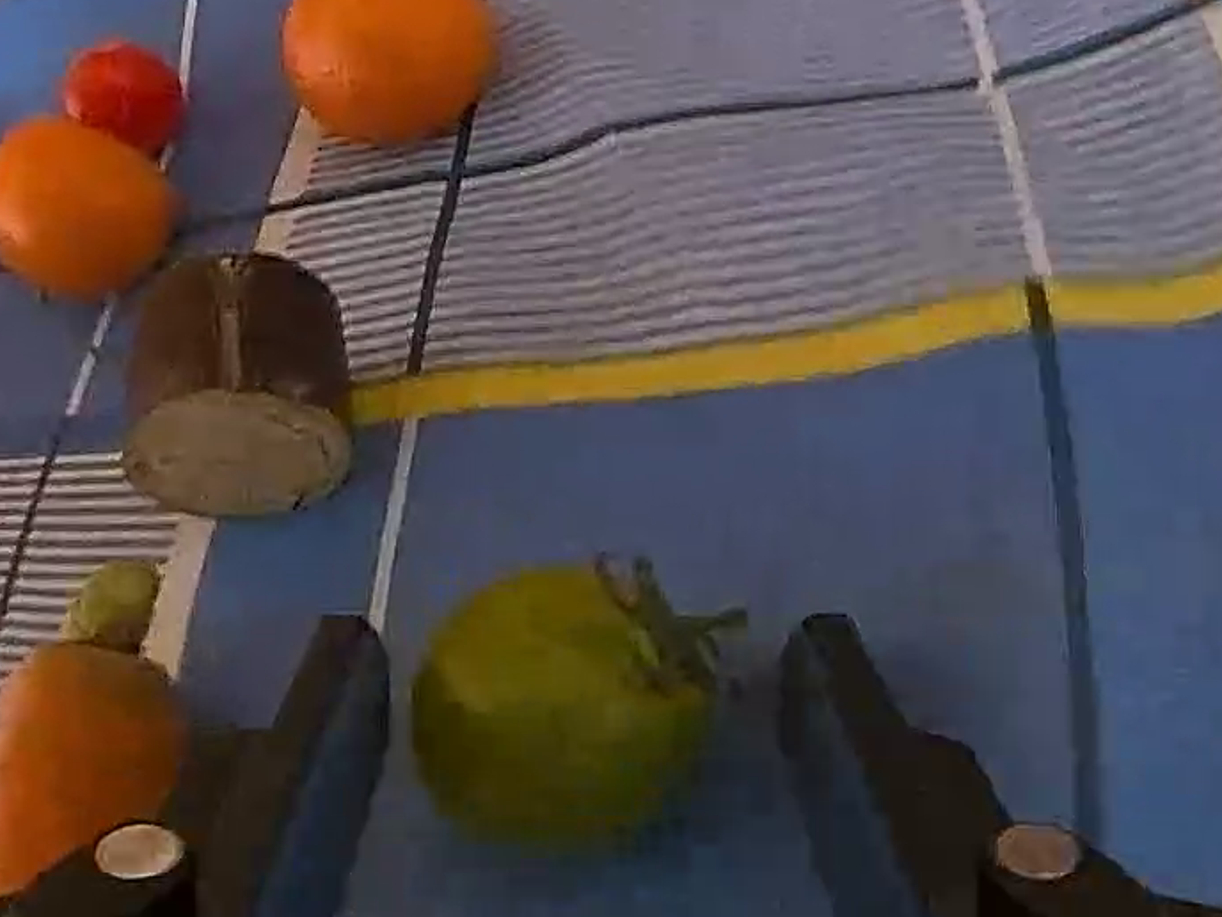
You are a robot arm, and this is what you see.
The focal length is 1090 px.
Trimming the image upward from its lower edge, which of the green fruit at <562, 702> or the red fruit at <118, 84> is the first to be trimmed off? The green fruit.
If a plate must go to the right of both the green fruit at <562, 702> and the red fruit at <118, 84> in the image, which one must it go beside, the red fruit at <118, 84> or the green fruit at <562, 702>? The green fruit.
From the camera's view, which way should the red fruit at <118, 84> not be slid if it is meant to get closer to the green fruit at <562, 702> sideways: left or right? Left.
